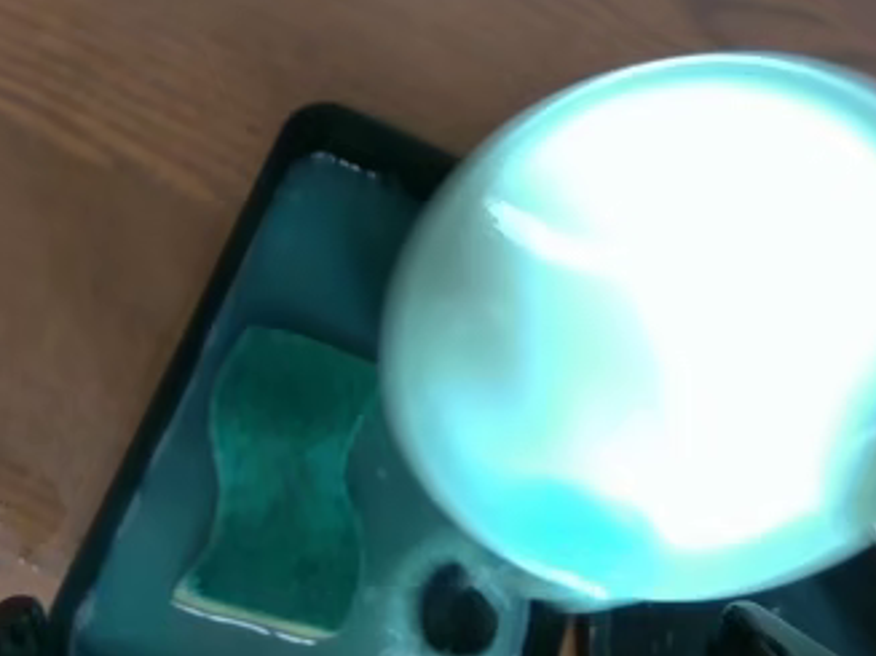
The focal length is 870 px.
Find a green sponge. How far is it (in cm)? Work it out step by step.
Location: (282, 475)
Opposite edges: (259, 627), (313, 341)
Apparent size = sqrt((313 - 259)**2 + (627 - 341)**2) = 291 px
Actual size ~ 11.9 cm
Distance = focal length * actual size / apparent size = 870 * 11.9 / 291 = 35.6 cm
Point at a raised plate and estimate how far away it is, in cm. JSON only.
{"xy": [695, 354], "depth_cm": 26.9}
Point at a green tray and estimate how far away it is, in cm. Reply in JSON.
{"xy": [298, 132], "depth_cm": 40.9}
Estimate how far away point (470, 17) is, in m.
0.480
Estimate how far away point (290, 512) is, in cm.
35.7
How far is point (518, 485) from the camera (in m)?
0.274
